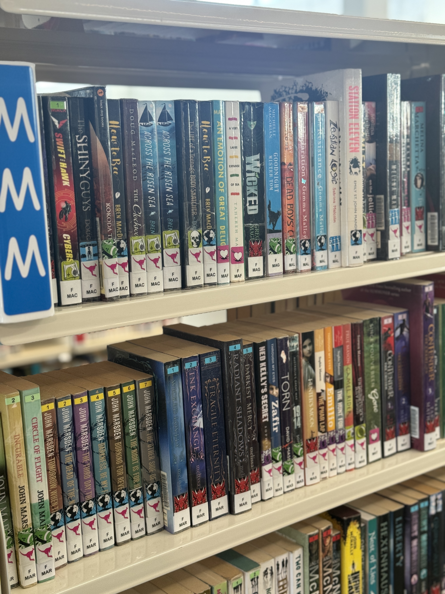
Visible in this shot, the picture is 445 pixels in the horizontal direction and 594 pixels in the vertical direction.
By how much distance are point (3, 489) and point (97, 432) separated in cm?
15

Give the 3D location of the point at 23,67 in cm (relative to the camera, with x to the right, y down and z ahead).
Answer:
(-23, -27, 68)

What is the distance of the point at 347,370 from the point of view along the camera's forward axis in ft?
3.67

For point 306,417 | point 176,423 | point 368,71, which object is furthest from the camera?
point 368,71

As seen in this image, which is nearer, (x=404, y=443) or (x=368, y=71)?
(x=404, y=443)

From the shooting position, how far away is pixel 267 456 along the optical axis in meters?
1.01

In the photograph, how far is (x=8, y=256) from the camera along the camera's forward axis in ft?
2.27

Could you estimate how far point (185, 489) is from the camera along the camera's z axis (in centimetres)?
92

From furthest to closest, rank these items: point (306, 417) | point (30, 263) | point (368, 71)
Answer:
point (368, 71) → point (306, 417) → point (30, 263)

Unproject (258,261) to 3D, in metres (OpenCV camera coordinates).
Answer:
(0.06, -0.06, 0.95)

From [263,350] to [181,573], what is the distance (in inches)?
16.4

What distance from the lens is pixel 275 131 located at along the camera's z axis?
0.94 m

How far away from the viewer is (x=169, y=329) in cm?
109

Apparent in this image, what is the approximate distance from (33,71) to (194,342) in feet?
1.65

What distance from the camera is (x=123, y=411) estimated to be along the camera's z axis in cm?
88

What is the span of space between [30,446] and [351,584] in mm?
752

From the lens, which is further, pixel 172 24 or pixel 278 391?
pixel 278 391

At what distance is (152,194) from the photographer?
848 mm

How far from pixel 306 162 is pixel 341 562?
79cm

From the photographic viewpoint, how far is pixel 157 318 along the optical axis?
826 mm

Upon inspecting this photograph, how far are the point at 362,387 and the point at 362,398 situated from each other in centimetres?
2

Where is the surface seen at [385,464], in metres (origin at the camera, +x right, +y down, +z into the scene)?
(0.32, 0.33, 1.16)

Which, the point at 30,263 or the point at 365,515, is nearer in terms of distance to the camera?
the point at 30,263
